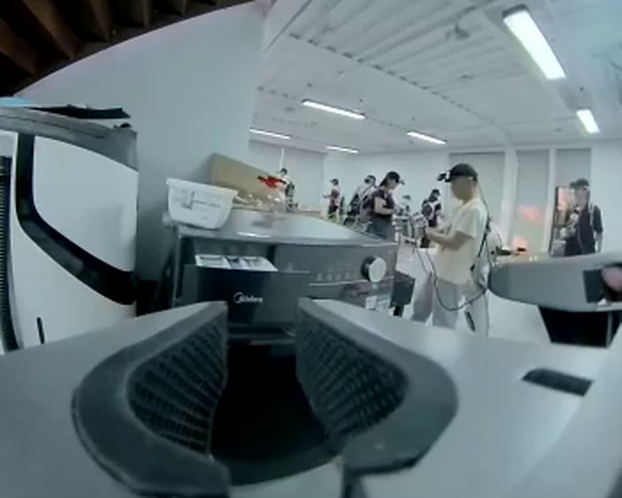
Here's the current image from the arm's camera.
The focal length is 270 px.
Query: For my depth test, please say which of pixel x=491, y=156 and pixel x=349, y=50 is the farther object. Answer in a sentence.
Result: Given pixel x=491, y=156 and pixel x=349, y=50, the farther one from the lens is pixel x=491, y=156.
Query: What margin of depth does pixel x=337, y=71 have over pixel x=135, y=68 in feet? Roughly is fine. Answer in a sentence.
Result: Taking pixel x=135, y=68 as the reference, pixel x=337, y=71 is farther away by 6 feet.
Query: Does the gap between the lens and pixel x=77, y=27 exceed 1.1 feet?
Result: Yep
